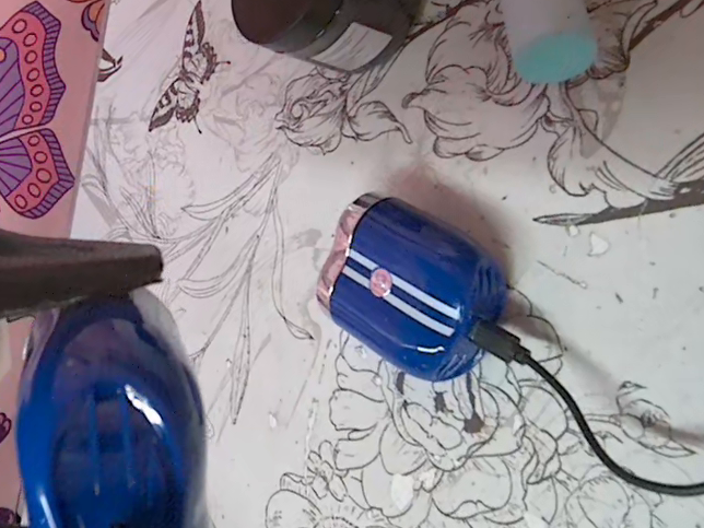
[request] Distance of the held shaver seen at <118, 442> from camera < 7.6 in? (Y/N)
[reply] Y.
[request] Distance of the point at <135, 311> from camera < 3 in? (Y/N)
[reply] N.
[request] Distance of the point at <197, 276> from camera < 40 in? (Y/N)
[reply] Y.
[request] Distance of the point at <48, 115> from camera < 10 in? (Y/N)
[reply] N.
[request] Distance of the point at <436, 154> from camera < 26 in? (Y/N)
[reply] Y.
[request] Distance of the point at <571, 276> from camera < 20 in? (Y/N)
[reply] Y.
